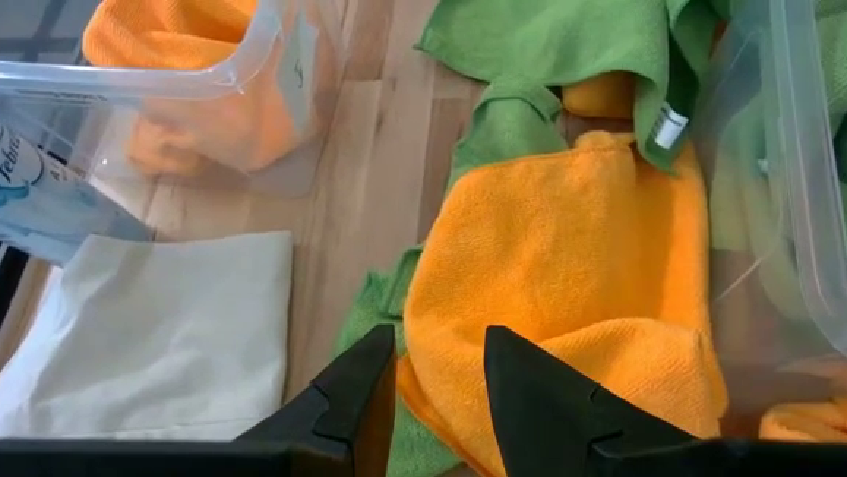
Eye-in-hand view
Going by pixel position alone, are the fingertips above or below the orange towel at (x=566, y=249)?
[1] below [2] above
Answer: 1
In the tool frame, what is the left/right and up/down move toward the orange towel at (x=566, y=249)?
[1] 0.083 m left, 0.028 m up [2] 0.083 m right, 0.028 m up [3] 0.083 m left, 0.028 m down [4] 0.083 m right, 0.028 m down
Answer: 4
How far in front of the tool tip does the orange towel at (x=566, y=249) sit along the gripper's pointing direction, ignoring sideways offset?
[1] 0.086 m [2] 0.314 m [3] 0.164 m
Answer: 3
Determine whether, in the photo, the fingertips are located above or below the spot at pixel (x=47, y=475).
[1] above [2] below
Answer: 1
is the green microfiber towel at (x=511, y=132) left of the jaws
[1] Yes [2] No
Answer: 2
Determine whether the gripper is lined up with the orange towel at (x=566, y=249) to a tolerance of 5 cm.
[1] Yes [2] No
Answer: 2
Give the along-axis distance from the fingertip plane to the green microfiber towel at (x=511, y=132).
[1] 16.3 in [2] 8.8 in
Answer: 2
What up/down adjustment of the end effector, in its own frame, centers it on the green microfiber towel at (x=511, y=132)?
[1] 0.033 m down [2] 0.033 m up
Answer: 2
